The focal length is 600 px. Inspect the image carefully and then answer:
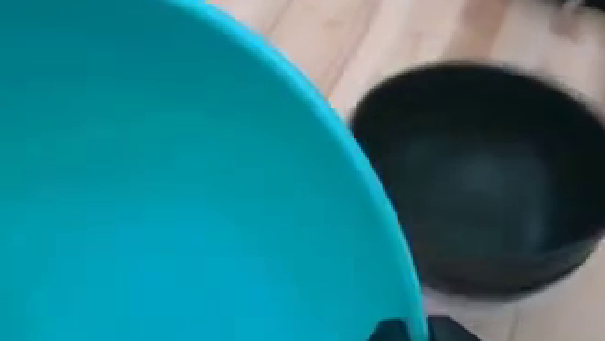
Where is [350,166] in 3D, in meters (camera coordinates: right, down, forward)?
(0.008, 0.000, 0.103)

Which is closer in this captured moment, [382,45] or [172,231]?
[172,231]

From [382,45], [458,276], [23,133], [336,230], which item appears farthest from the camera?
[382,45]

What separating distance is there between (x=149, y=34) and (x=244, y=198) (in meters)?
0.038

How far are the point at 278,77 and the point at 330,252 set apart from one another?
37mm

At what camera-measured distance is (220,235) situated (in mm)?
141

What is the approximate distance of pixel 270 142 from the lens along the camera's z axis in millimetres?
123

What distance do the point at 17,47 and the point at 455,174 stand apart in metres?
0.267

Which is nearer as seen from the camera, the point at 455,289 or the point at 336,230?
the point at 336,230

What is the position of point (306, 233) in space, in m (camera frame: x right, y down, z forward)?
(0.001, 0.013, 0.126)

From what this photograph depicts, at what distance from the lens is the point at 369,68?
0.529 metres

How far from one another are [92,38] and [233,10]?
430 mm

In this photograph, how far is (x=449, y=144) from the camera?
35.9 centimetres

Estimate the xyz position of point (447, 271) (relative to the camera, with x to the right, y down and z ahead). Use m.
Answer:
(0.070, 0.049, 0.284)

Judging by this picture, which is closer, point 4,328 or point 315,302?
point 315,302

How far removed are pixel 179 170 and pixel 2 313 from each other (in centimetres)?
5.9

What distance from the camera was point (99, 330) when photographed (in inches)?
6.03

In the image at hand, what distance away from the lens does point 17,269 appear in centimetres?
15.2

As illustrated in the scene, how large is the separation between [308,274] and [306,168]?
2.4 cm

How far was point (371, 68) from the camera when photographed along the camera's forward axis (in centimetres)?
52.9

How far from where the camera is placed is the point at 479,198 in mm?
339

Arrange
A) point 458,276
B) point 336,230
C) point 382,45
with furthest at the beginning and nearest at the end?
point 382,45 → point 458,276 → point 336,230

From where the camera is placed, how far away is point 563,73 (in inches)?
22.16
